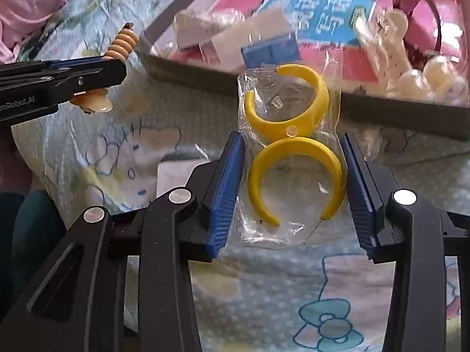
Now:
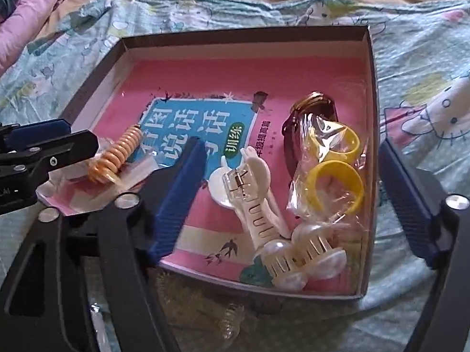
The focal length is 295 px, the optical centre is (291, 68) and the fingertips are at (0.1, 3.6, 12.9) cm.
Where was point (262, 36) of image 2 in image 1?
out of view
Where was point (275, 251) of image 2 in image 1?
[412, 76]
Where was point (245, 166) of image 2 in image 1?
[384, 17]
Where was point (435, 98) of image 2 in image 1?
out of view
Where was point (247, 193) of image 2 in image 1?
[388, 33]
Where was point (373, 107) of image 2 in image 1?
out of view
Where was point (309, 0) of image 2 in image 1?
out of view
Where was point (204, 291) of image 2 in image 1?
[347, 116]
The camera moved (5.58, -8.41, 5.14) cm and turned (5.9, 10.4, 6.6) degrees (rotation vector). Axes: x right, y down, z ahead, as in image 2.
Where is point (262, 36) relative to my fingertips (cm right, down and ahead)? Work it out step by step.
Same point in image 1: out of view, so can't triangulate
Estimated depth: about 29.6 cm
Right of the camera = (x - centre x) * depth / focal length = (262 - 291) * 29.6 / 295 = -2.9 cm
Down from the camera = (y - centre y) * depth / focal length = (36 - 68) * 29.6 / 295 = -3.2 cm
From the fingertips = (right, down, depth) - fingertips = (-2.9, -3.2, 29.6) - (0.1, 3.6, 12.9) = (-3.0, -6.8, 16.7) cm
Between the fingers? no
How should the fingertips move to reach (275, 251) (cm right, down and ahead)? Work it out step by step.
Same point in image 1: (412, 76)
Lens distortion: too large to triangulate
Estimated depth: about 14.0 cm
Right of the camera: about -0.9 cm
Down from the camera: about 10.2 cm
From the fingertips = (right, down, depth) - fingertips = (-0.9, 10.2, 14.0) - (0.1, 3.6, 12.9) = (-1.0, 6.6, 1.1) cm
Between the fingers? no
